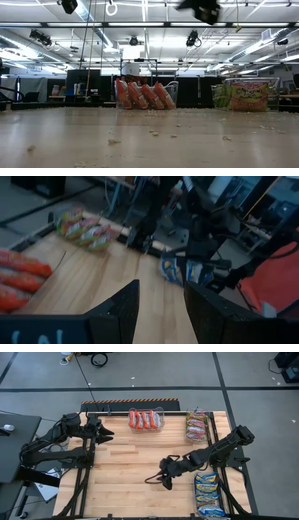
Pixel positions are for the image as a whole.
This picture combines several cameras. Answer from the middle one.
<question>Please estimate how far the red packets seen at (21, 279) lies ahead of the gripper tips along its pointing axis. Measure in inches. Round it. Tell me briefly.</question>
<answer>That'd be 8 in.</answer>
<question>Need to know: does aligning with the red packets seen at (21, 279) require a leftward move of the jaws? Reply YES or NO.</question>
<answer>YES</answer>
